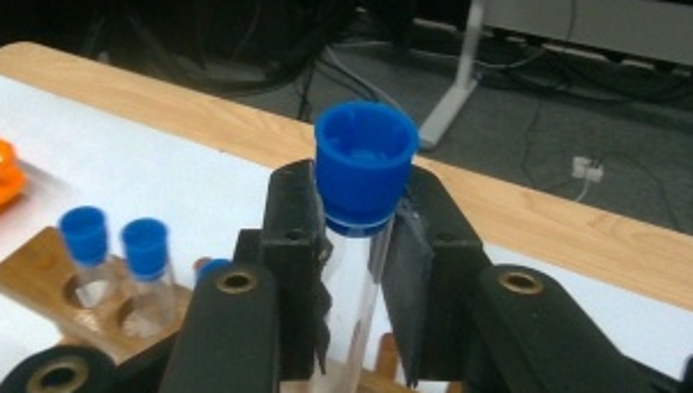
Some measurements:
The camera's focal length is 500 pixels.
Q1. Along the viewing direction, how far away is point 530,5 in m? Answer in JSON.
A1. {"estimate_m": 1.52}

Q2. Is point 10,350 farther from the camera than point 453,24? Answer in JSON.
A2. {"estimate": false}

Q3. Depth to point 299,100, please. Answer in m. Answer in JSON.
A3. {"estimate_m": 1.71}

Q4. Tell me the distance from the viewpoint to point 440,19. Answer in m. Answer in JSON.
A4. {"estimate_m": 2.16}

